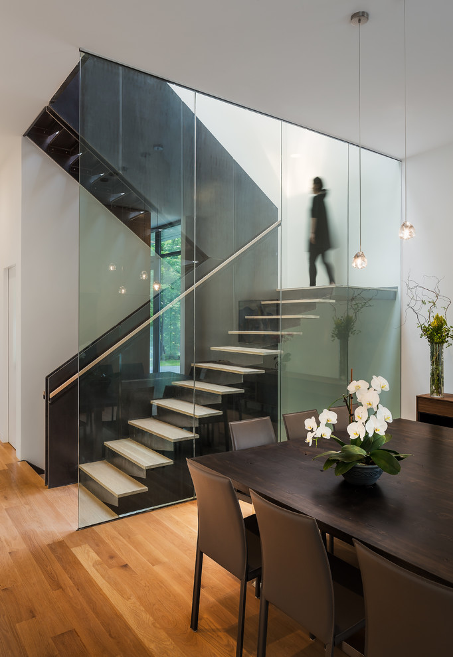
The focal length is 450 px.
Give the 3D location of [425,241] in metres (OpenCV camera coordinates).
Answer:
(2.27, -1.00, 5.19)

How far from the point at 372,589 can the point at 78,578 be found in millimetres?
1949

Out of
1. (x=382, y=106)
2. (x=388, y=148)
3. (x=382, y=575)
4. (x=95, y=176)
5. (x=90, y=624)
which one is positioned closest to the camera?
(x=382, y=575)

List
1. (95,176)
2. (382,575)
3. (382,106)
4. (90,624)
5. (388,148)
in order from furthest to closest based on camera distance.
(388,148) > (382,106) > (95,176) > (90,624) > (382,575)

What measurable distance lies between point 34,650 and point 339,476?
1606 mm

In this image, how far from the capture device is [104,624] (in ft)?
7.28

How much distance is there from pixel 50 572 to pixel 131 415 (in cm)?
115

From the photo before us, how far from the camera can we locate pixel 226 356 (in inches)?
159

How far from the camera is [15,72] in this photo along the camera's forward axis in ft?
11.2

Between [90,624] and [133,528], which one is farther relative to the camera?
[133,528]

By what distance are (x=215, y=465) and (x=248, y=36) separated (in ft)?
8.90

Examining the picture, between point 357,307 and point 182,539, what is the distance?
3167 mm

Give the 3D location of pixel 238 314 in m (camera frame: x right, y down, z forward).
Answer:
(0.11, -0.12, 4.12)

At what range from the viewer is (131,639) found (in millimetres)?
2113

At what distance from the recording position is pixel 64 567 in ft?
9.02

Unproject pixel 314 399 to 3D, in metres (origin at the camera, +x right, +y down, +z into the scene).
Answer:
(0.90, 0.73, 4.66)

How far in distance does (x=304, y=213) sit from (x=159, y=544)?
10.8 ft

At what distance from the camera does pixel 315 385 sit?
4680 millimetres

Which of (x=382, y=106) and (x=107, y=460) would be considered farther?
(x=382, y=106)

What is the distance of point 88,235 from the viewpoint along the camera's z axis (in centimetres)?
328

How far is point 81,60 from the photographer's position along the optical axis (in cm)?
320

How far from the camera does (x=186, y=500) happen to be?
3.78m

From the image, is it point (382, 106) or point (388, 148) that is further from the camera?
point (388, 148)
